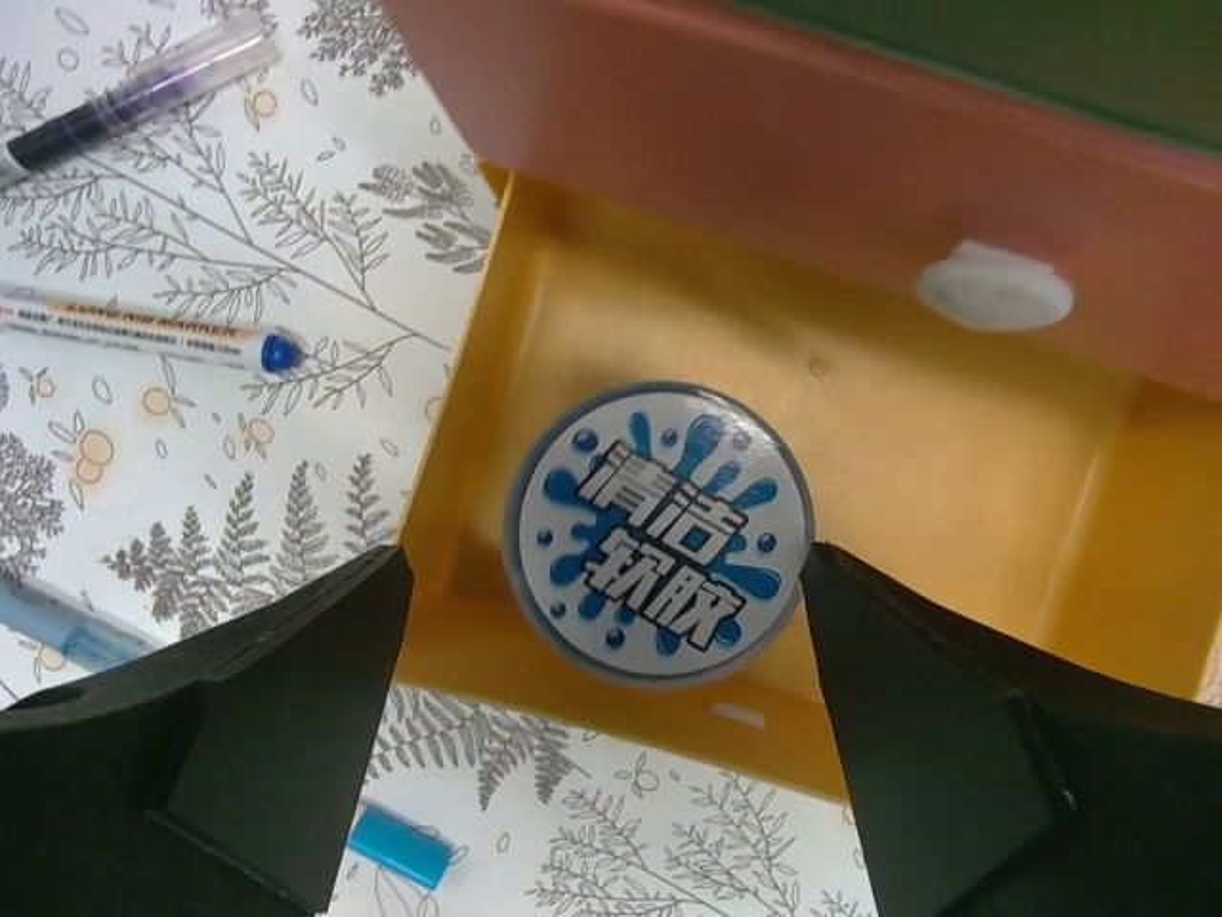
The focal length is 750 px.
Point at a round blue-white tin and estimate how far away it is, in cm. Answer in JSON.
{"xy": [659, 516], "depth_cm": 15.0}
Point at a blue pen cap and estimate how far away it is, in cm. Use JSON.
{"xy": [384, 839], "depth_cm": 22.4}
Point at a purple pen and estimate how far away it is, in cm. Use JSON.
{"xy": [193, 67], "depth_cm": 22.3}
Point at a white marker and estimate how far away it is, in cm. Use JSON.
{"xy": [249, 348], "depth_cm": 21.7}
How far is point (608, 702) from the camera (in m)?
0.178
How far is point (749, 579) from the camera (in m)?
0.152
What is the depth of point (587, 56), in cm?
8.8
